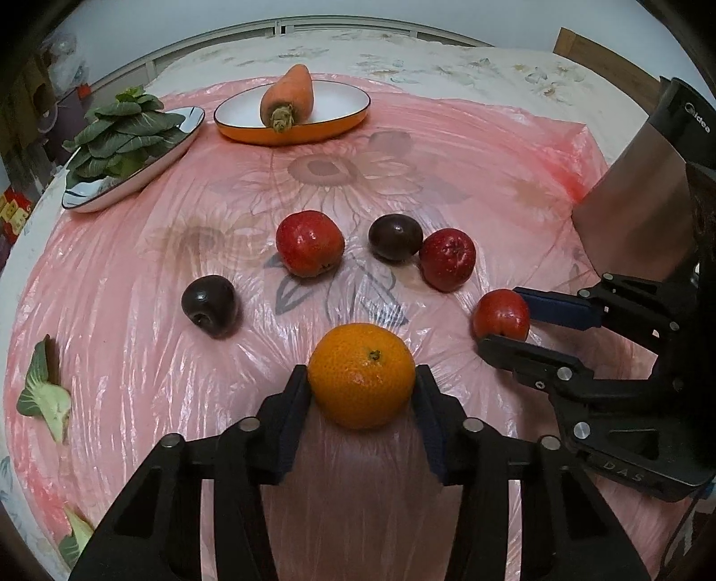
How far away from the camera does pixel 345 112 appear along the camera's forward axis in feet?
0.78

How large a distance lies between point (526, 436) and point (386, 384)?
0.283 ft

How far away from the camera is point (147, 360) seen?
0.339 ft

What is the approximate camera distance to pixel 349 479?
0.319ft

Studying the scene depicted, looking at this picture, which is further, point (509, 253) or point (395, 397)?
point (509, 253)

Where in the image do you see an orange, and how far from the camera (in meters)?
(361, 375), 0.095 meters

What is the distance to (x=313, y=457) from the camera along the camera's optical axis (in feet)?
0.33

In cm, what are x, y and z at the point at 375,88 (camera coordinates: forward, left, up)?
(28.7, -2.1, 28.6)

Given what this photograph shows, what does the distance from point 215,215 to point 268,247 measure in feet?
0.15

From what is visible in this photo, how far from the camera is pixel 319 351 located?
0.344 ft

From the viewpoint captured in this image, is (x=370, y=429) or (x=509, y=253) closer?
(x=370, y=429)

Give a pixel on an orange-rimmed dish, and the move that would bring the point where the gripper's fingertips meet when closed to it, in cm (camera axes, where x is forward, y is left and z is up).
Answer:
(339, 119), offset (7.6, 1.7, 19.8)

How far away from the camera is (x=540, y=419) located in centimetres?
11.3

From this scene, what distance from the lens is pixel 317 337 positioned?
127mm

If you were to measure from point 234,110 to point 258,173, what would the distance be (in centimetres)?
13.9

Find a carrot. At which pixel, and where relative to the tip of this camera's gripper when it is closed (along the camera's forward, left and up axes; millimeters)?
(288, 98), offset (49, 59, 206)

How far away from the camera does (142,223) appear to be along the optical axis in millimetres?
142

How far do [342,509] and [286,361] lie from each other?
71mm

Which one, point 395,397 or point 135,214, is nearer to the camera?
point 395,397

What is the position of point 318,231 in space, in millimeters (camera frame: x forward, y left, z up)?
(129, 20, 34)
